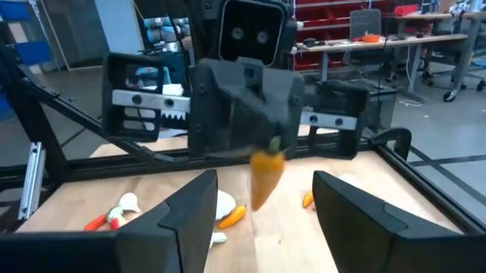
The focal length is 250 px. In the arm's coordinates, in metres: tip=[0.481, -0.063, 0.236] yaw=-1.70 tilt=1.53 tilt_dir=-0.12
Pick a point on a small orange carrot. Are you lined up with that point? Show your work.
Small orange carrot: at (265, 176)
Going straight down, the gripper lands at: (268, 180)
Offset right in the image: about -0.001 m
Offset up in the image: about 0.001 m
Image right, in the arm's axes = (cos(yaw), sin(yaw)) = (cos(-1.70), sin(-1.70)) = (-0.129, -0.992)
Image up, in the arm's axes = (-sin(yaw), cos(yaw)) = (0.992, -0.129)
Move = offset right * image right + offset up * image up = -0.001 * (-0.129, -0.992) + 0.001 * (0.992, -0.129) = (0.001, 0.001) m
New position = tip + move = (0.481, -0.063) + (0.001, 0.001) = (0.482, -0.062) m
Length of the move = sqrt(0.001^2 + 0.001^2) = 0.001 m
Lined up (within 0.02 m)? 0.001 < 0.02, so yes
